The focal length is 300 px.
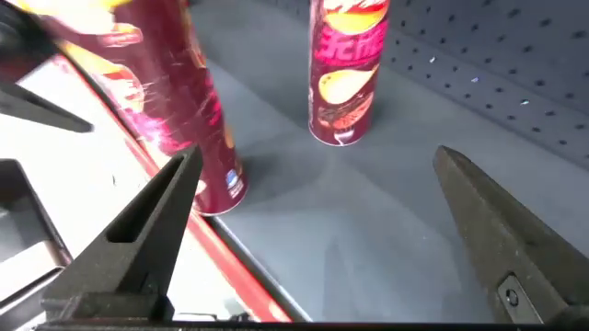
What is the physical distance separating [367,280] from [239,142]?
190 millimetres

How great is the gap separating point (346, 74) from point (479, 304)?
0.670 ft

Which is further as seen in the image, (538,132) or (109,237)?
(538,132)

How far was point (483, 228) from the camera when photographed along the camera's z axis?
88mm

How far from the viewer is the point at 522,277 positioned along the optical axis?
72 millimetres

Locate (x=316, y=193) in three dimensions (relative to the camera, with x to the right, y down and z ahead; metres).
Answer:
(0.022, 0.027, 0.291)

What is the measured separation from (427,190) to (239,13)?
0.399m

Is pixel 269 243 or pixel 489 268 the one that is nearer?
pixel 489 268

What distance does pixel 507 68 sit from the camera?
29.1 centimetres

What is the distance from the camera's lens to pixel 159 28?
132 mm

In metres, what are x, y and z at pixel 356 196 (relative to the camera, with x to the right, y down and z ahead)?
(0.060, 0.029, 0.286)

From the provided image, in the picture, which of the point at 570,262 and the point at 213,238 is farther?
the point at 213,238

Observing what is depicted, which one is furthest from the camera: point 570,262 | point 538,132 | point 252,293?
point 538,132

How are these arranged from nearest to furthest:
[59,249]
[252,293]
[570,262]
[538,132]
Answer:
[570,262], [252,293], [538,132], [59,249]

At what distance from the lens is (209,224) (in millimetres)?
282

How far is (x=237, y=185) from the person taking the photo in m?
0.271

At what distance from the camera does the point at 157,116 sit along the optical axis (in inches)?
6.50

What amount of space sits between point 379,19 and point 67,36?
0.579 feet

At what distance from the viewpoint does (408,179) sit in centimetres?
29.3

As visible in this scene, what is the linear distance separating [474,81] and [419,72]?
0.207 feet

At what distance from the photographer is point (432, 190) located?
0.285 m

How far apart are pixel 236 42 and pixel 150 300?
0.436 meters

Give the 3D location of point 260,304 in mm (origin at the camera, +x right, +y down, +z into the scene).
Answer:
(-26, 111, 242)
